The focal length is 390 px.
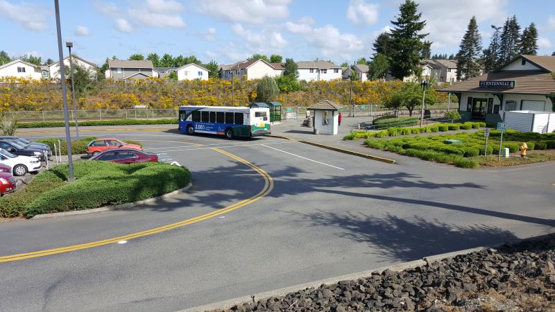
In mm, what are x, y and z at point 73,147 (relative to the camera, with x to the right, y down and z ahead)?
(-14408, -614, 27422)

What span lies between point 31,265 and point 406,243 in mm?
9437

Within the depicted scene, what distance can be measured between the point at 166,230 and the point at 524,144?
22031mm

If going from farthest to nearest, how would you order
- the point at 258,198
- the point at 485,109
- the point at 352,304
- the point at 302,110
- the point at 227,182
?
the point at 302,110 → the point at 485,109 → the point at 227,182 → the point at 258,198 → the point at 352,304

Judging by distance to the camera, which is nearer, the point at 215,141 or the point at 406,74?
the point at 215,141

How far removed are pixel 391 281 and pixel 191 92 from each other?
61.8m

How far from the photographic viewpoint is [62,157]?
27.9m

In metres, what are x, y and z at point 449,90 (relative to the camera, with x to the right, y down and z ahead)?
(19.81, -7.53, 44.53)

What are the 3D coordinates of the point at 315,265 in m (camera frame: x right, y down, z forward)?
(0.89, 2.58, 9.08)

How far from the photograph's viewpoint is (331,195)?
1572cm

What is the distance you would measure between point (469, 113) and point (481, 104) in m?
1.57

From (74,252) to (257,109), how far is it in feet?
83.9

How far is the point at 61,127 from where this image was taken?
155ft

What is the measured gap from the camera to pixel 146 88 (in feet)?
214

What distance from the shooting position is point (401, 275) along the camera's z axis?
7.93 meters

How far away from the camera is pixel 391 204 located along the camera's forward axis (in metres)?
14.2

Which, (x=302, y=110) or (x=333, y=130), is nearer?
(x=333, y=130)

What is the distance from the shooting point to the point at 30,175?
2078 cm

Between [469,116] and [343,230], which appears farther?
[469,116]

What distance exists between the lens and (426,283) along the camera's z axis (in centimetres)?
744

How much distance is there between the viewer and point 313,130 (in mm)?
37938

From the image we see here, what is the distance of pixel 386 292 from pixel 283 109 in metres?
54.0

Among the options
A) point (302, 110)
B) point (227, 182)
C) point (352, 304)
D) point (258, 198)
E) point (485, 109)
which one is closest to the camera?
point (352, 304)
